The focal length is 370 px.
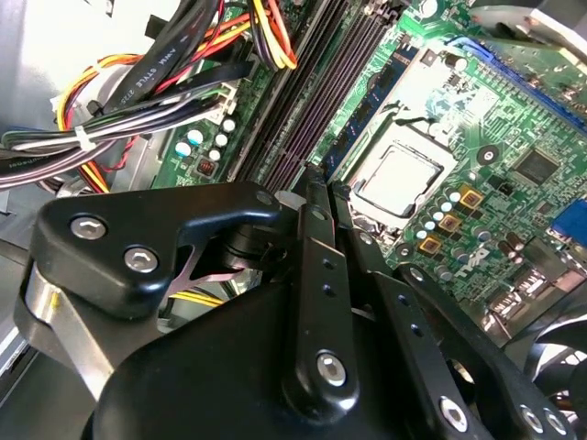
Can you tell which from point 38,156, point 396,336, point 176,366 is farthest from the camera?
point 38,156

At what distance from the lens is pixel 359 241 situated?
12.1cm

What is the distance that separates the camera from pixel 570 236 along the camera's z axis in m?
0.215

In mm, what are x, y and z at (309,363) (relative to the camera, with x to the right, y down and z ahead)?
(3, 25, 62)

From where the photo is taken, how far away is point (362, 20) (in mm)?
159

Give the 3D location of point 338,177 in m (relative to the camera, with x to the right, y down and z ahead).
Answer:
(0.026, -0.023, 0.204)

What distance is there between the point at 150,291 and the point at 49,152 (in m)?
0.090

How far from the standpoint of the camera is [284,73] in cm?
16.8

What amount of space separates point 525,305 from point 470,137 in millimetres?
129

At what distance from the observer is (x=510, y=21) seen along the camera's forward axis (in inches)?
4.82

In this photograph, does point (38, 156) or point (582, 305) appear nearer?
point (38, 156)

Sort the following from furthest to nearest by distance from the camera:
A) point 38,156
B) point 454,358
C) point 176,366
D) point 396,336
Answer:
point 38,156
point 454,358
point 396,336
point 176,366

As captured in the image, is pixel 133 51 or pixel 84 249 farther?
pixel 133 51

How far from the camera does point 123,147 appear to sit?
0.654 feet

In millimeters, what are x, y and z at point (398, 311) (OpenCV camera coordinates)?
(25, 22, 86)

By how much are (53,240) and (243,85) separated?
125 mm

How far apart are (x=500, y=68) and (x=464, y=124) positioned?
3.1 centimetres

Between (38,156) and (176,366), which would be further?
(38,156)

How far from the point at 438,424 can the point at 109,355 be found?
0.188ft

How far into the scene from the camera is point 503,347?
20.1 centimetres

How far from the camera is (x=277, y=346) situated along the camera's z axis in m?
0.071

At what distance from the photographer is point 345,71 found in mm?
172
